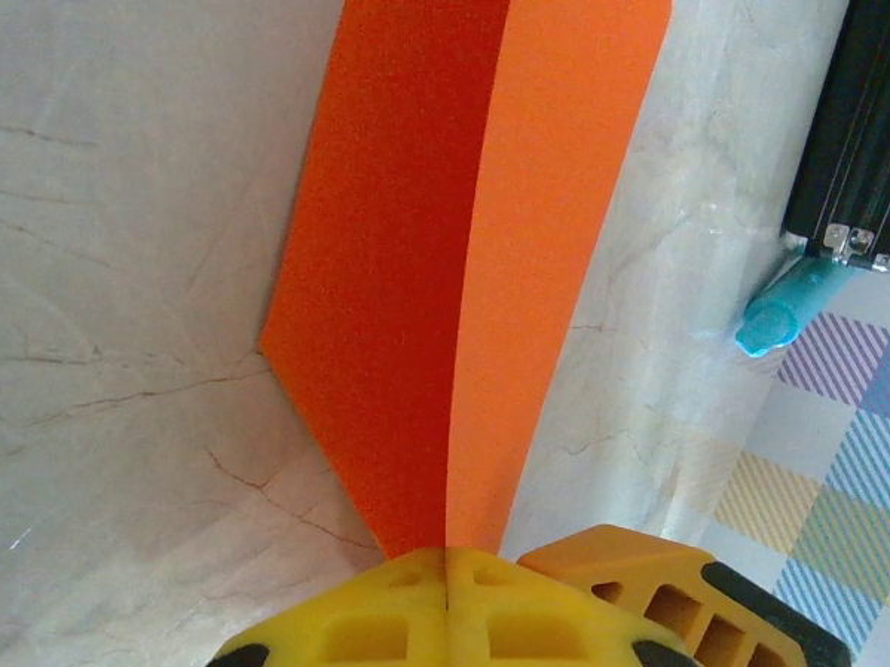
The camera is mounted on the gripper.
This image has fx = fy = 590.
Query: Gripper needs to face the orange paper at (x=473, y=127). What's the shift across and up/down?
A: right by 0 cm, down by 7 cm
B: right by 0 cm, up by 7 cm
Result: B
